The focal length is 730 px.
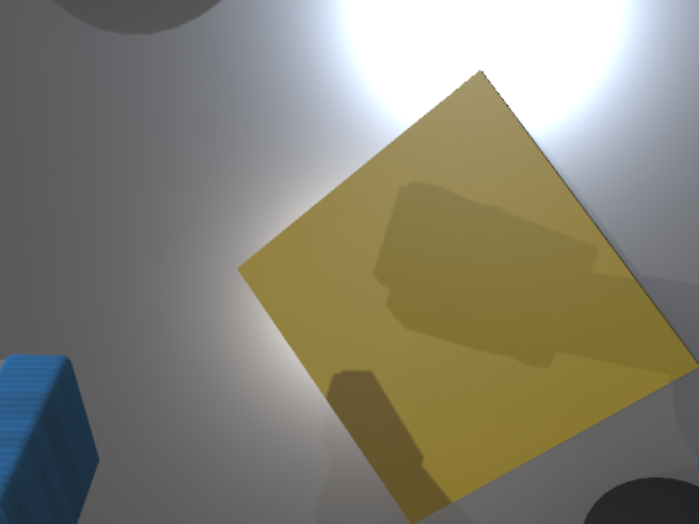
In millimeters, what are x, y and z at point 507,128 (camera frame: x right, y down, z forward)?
(39, -33, 178)

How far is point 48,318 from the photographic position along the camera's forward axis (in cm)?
24.5

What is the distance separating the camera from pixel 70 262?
0.238 m

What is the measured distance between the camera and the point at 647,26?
166mm

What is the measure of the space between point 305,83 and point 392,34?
2.8cm

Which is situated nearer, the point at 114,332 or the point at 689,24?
the point at 689,24

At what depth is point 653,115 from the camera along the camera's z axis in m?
0.168

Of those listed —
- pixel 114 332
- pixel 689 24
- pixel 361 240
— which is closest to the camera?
pixel 689 24

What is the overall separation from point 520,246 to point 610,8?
6.0 centimetres

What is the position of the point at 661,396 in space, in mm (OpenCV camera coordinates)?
(76, 33, 177)

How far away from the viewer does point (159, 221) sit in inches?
8.77

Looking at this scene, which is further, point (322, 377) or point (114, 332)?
point (114, 332)

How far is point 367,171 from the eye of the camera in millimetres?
193

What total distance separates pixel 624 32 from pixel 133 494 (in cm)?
20.3

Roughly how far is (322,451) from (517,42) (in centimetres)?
12.6

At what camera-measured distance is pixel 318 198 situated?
0.664 feet

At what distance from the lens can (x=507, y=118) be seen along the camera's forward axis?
0.177 metres

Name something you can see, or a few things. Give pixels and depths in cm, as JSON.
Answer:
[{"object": "tile", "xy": [462, 304], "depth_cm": 18.9}]
